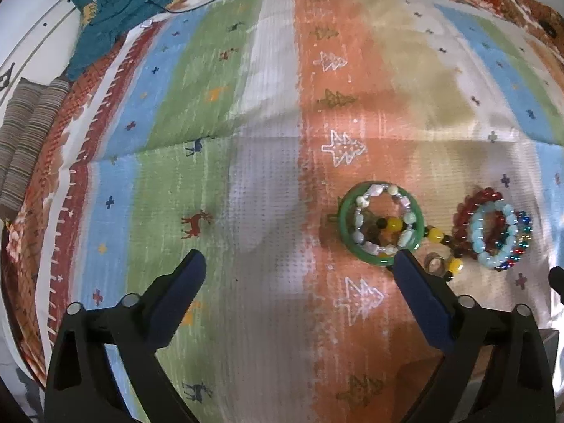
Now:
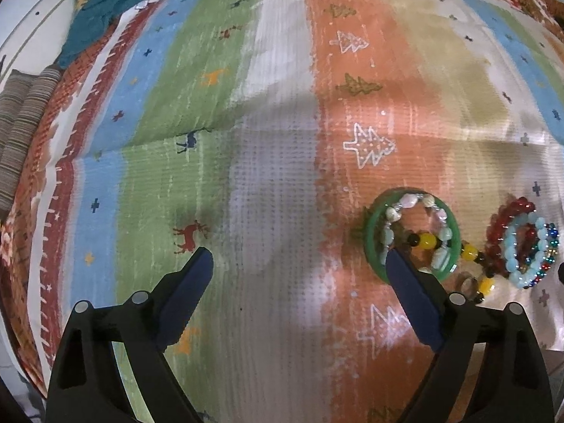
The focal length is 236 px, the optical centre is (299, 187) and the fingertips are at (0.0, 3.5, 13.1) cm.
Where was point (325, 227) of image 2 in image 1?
[306, 212]
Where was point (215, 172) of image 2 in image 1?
[217, 171]
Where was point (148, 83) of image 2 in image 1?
[157, 97]
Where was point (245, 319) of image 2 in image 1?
[240, 289]
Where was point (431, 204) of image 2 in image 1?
[395, 192]
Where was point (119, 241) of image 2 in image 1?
[133, 231]
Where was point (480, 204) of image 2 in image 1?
[446, 194]
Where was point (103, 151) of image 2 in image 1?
[118, 156]
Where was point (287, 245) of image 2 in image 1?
[275, 228]
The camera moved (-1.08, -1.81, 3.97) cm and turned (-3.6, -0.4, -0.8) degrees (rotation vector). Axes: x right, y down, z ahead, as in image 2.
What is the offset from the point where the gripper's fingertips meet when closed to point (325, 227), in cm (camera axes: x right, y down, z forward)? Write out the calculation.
Same point in image 1: (306, 212)
Lens distortion: small
Without the rotation = (306, 212) rotated by (3.6, 0.4, 0.8) degrees = (307, 197)
Shift in y = 197 - 227 = -30 px
Pixels from centre = 197 - 187 = 10 px
Depth = (focal length * move down - pixels from centre * move ahead) / shift = (236 * (-1.81) - 10 * 3.97) / (-30) = (-427.16 - 39.7) / (-30) = -466.86 / (-30) = 15.6 cm
Right of the camera = (x - centre x) * depth / focal length = (325 - 299) * 15.6 / 236 = 1.7 cm
Down from the camera = (y - centre y) * depth / focal length = (227 - 187) * 15.6 / 236 = 2.6 cm
Offset = (right, down, depth) - fingertips = (1.7, 2.6, 15.6) - (0.0, 3.5, 13.1) = (1.7, -0.9, 2.5) cm
Between the fingers? no
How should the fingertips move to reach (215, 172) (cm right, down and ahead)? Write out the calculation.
Same point in image 1: (217, 171)
Lens distortion: small
Without the rotation = (217, 171) rotated by (3.6, 0.4, 0.8) degrees = (219, 155)
Shift in y = 155 - 172 = -17 px
Pixels from centre = 155 - 187 = -32 px
Depth = (focal length * move down - pixels from centre * move ahead) / shift = (236 * (-1.81) - (-32) * 3.97) / (-17) = (-427.16 - (-127.04)) / (-17) = -300.12 / (-17) = 17.7 cm
Right of the camera ≈ -6.6 cm
Down from the camera ≈ -1.1 cm
Offset = (right, down, depth) - fingertips = (-6.6, -1.1, 17.7) - (0.0, 3.5, 13.1) = (-6.6, -4.6, 4.6) cm
Between the fingers? no
